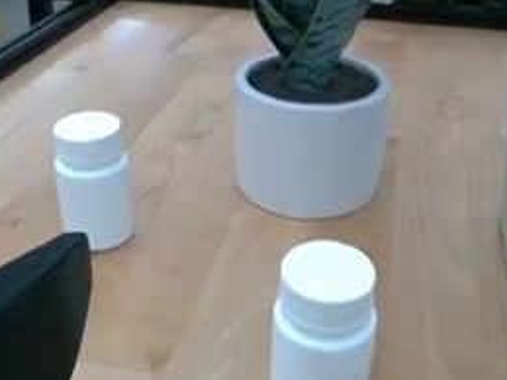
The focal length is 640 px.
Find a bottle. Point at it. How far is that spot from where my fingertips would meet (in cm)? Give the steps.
Where the fingertips would meet: pixel (308, 248), depth ≈ 11.0 cm
Bottle: pixel (325, 320), depth ≈ 23.0 cm
Forward = object depth − fingertip depth = 23.0 − 11.0 = 12.0 cm
Right of the fingertips ≈ 1.7 cm
Down from the fingertips ≈ 4.7 cm
Total distance = √(forward² + right² + down²) = √(12.0² + 1.7² + 4.7²) = 13.0 cm
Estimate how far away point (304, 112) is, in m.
0.356
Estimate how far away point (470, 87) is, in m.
0.569
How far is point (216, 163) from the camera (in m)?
0.446
